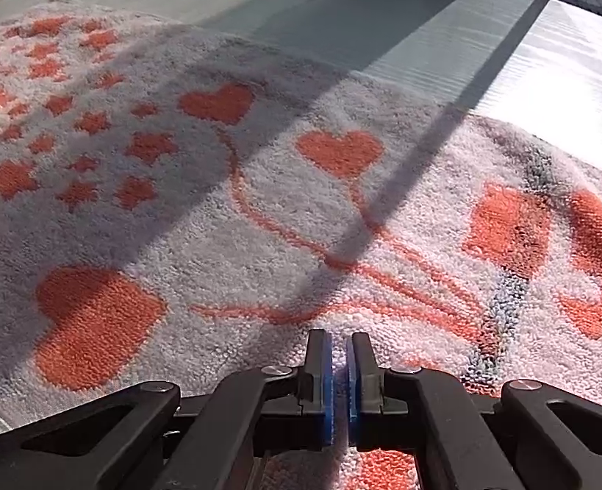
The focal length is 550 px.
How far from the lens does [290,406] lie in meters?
0.10

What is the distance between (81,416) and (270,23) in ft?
1.08

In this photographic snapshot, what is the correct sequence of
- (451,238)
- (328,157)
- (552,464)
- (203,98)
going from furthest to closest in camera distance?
(203,98), (328,157), (451,238), (552,464)

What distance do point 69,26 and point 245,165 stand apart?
0.707 feet

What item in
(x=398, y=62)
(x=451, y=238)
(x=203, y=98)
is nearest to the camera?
(x=451, y=238)

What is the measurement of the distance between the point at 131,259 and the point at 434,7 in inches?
12.95

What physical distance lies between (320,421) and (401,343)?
0.299ft

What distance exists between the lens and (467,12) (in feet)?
1.32

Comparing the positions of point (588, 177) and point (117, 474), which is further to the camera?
point (588, 177)

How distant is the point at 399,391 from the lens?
102 millimetres

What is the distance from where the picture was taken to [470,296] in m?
0.20

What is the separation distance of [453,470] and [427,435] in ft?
0.05

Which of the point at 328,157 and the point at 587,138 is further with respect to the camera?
the point at 587,138

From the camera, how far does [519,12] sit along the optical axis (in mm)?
421

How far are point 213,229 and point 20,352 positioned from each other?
0.293 feet

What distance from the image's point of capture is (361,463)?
152 millimetres

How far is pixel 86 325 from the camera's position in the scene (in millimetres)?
182

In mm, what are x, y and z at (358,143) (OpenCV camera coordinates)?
(28, -49, 263)

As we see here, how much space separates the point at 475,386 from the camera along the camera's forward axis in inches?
6.80

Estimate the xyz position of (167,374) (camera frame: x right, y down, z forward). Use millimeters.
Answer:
(-43, 42, 171)

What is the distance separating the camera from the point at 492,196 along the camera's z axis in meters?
0.24

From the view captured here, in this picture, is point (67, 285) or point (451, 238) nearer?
point (67, 285)

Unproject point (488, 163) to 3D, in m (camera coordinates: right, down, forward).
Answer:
(0.092, -0.039, 0.257)
